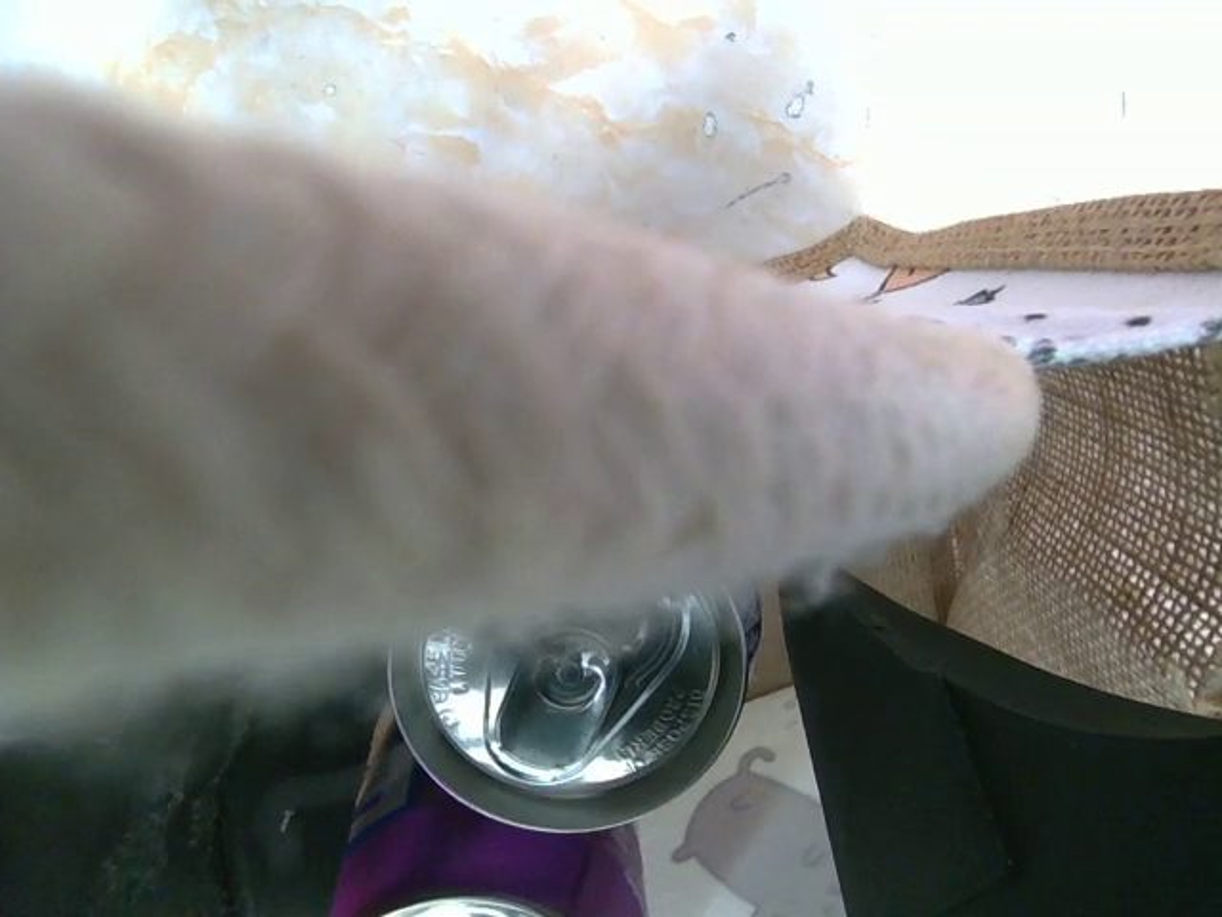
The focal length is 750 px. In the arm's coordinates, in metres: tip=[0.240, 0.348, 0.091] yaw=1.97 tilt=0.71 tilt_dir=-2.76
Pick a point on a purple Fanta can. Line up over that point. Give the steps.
Purple Fanta can: at (426, 854)
Spot straight below the gripper: (592, 566)
Offset right in the image ≈ -0.028 m
Offset up in the image ≈ -0.043 m
Image right, in the arm's axes = (cos(yaw), sin(yaw)) = (cos(1.97), sin(1.97)) = (-0.389, 0.921)
Image up, in the arm's axes = (-sin(yaw), cos(yaw)) = (-0.921, -0.389)
Move = offset right * image right + offset up * image up = -0.028 * (-0.389, 0.921) + (-0.043) * (-0.921, -0.389) = (0.050, -0.009) m
Goal = tip + move = (0.240, 0.348) + (0.050, -0.009) = (0.290, 0.339) m
Length of the move = sqrt(0.050^2 + (-0.009)^2) = 0.051 m
Lined up to begin with (within 0.02 m)? 0.051 >= 0.02, so no
